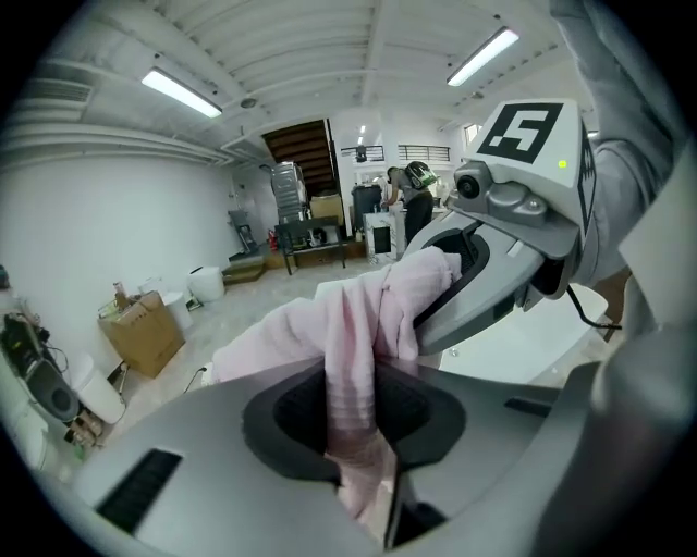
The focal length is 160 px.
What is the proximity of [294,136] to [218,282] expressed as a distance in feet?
10.33

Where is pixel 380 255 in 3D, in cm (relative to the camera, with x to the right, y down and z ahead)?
(49.7, -38.3, 263.5)

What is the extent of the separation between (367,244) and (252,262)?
91.36 inches

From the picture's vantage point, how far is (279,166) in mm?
2614

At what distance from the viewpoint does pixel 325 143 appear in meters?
2.94

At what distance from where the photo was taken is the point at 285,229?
2.44 metres

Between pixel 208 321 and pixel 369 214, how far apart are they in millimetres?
2697

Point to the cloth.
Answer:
(354, 337)

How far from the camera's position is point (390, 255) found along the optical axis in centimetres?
262.6

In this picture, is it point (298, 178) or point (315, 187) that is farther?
point (315, 187)

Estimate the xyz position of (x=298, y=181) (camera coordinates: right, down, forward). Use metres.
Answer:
(-0.978, -1.873, 2.817)

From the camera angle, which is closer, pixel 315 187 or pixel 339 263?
pixel 339 263

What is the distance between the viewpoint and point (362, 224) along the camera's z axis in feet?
10.32

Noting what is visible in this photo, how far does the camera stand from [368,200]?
297.7cm

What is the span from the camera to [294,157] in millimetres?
3154

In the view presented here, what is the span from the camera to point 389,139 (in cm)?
234.2

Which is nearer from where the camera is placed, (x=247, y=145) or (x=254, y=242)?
(x=247, y=145)

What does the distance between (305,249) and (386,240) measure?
4.378ft
